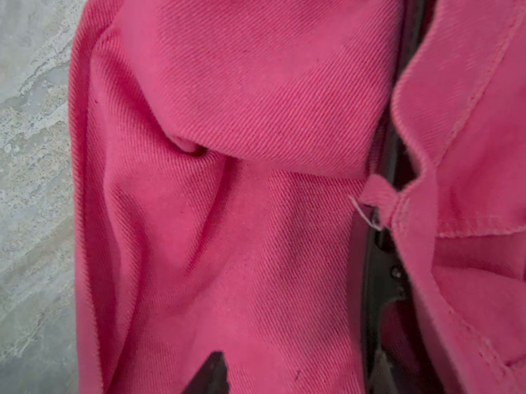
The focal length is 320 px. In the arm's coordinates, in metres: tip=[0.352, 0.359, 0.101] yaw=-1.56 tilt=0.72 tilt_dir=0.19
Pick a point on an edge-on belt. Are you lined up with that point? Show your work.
Edge-on belt: at (394, 145)
Going straight down, the gripper lands at: (323, 339)
Offset right in the image ≈ 0.026 m
Offset up in the image ≈ 0.059 m
Image right, in the arm's axes = (cos(yaw), sin(yaw)) = (cos(-1.56), sin(-1.56)) = (0.011, -1.000)
Image up, in the arm's axes = (-sin(yaw), cos(yaw)) = (1.000, 0.011)
Move = offset right × image right + offset up × image up = 0.026 × (0.011, -1.000) + 0.059 × (1.000, 0.011) = (0.059, -0.025) m
New position = tip + move = (0.352, 0.359) + (0.059, -0.025) = (0.411, 0.334) m
Distance to move = √(0.059² + (-0.025)²) = 0.064 m
Lined up (within 0.02 m)? 0.064 ≥ 0.02, so no
